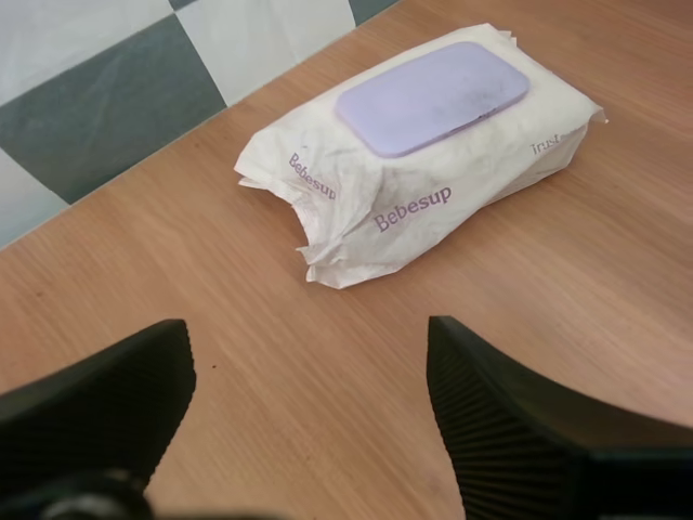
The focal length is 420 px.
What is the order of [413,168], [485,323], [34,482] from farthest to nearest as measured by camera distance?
[485,323], [413,168], [34,482]

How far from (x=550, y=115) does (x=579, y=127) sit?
0.021 meters

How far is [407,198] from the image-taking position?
0.245 m

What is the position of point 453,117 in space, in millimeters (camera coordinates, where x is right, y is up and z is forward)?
(57, 81, 242)

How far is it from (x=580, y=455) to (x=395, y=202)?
0.203m

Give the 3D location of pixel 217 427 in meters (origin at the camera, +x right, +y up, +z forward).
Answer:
(-0.079, -0.098, 0.241)

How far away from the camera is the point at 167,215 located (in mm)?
320

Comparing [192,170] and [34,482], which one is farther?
[192,170]

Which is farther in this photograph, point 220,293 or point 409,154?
point 220,293

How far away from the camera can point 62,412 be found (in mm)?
70

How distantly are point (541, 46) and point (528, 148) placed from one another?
195mm

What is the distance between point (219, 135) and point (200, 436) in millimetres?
239

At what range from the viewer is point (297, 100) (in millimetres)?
372

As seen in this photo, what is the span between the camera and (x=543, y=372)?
242mm

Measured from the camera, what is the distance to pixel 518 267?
0.904 feet

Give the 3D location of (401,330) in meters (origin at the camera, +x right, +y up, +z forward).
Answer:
(0.029, -0.045, 0.261)

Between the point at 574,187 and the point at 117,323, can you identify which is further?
the point at 574,187

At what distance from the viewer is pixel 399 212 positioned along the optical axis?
0.815ft

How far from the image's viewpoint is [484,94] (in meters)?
0.250

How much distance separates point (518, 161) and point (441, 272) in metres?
0.083

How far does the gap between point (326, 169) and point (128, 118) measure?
0.191 meters

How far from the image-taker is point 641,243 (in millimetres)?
273

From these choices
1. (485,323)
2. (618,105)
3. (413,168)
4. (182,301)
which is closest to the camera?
(413,168)
